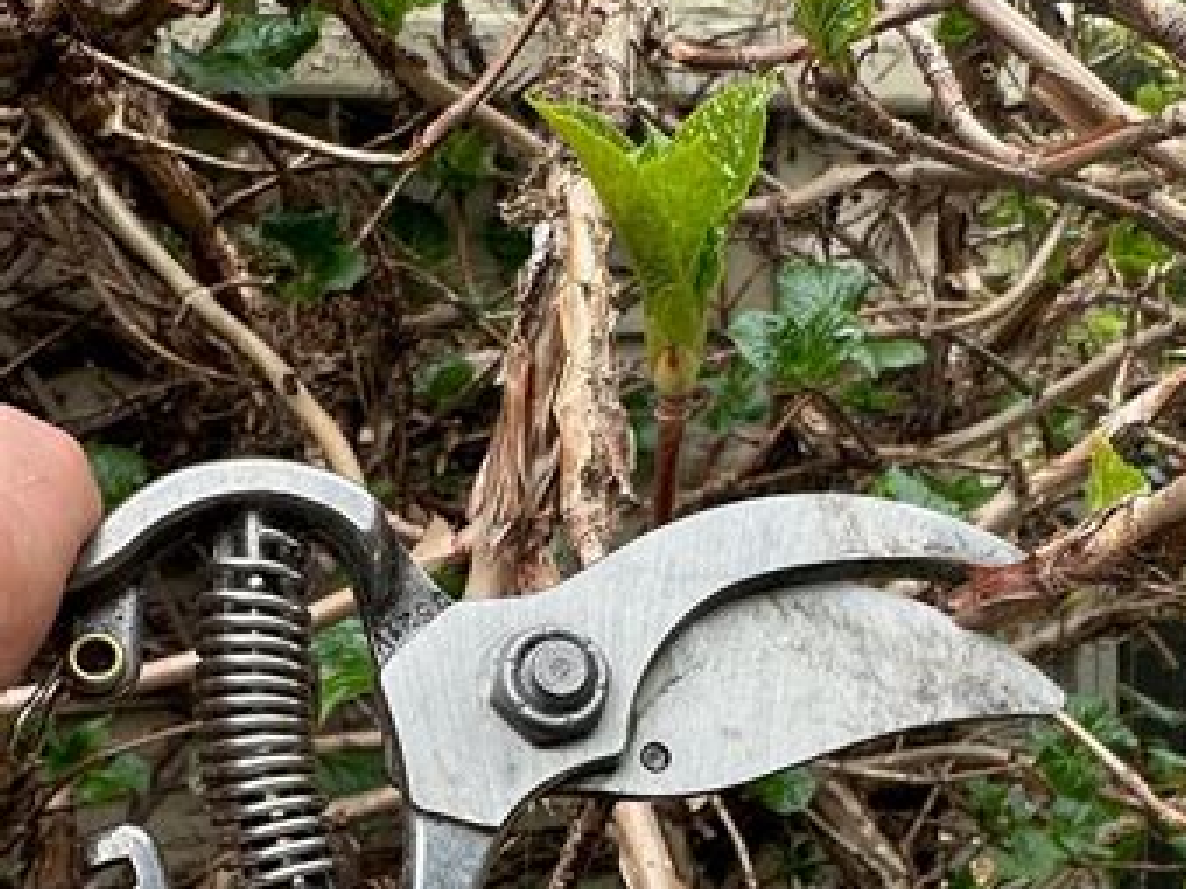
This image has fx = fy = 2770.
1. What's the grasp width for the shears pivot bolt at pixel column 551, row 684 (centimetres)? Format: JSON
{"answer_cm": 1.4}
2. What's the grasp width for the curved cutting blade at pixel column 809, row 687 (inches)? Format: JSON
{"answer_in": 0.8}
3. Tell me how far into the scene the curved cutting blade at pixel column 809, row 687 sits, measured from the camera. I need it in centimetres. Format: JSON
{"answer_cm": 34.6}
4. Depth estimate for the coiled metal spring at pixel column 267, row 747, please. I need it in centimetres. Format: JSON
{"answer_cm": 32.7}
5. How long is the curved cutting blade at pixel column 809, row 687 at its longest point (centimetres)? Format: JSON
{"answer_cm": 5.7}
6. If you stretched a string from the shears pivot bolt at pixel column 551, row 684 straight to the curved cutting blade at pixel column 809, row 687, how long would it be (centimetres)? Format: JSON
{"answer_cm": 3.2}
